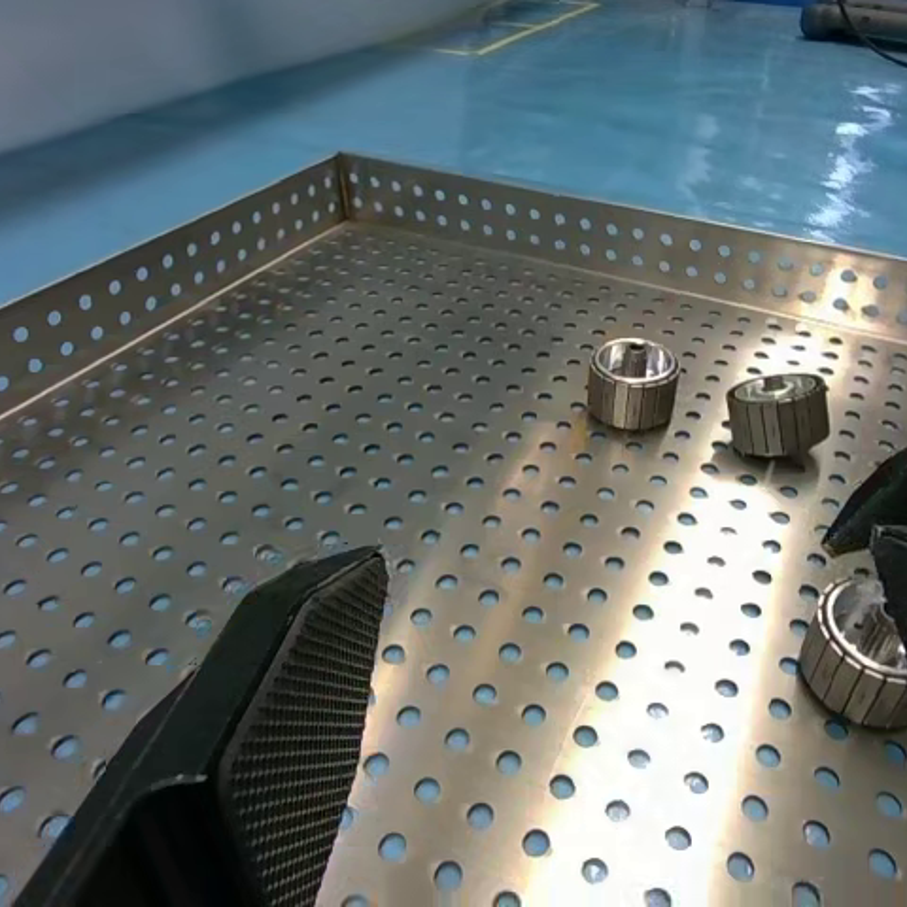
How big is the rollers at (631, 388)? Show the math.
Physical size ~ 3.6 cm
Opposite edges: (624, 429), (640, 339)
Apparent size = sqrt((640 - 624)**2 + (429 - 339)**2) = 91 px
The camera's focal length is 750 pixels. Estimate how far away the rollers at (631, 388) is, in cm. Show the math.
Distance = focal length * physical size / apparent size = 750 * 3.6 / 91 = 29.7 cm
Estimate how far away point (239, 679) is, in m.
0.07
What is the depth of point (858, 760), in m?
0.19
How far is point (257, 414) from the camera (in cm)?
29.3
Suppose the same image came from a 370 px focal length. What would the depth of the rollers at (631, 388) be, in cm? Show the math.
Distance = focal length * physical size / apparent size = 370 * 3.6 / 91 = 14.6 cm
